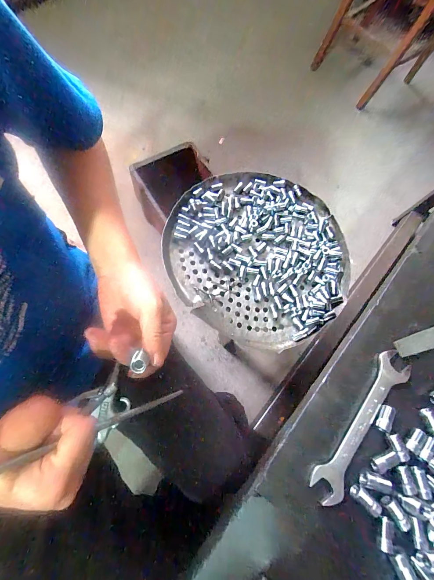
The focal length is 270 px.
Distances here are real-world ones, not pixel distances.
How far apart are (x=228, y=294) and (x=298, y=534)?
0.366m

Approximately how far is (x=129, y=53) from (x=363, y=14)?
3.635 feet

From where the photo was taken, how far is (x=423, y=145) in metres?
1.496

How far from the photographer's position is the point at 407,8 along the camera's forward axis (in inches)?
46.81

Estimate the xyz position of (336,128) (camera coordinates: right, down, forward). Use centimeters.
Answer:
(62.0, -83.9, 142.7)

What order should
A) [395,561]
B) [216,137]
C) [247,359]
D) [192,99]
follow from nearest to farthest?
[395,561] < [247,359] < [192,99] < [216,137]

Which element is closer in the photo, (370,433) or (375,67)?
(370,433)

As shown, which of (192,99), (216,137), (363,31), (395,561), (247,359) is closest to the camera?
(395,561)

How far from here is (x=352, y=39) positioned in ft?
4.367

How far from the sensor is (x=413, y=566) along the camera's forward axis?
0.254 metres

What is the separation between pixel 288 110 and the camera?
1.340 meters

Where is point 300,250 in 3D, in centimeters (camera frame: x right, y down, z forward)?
(18.0, -8.5, 59.3)

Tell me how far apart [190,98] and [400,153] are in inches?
46.42

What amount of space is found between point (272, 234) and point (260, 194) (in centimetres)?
9.9

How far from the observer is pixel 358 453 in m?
0.285

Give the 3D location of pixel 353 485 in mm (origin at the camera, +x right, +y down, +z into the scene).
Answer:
(135, 193, 273)

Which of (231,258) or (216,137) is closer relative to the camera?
(231,258)

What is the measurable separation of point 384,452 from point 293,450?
0.092m

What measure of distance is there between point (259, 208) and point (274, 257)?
0.114 metres

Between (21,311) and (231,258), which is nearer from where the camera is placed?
(21,311)

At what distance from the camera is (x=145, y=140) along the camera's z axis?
1.064 meters

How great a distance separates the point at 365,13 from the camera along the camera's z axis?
128.7cm

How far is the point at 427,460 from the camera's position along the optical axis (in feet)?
0.926
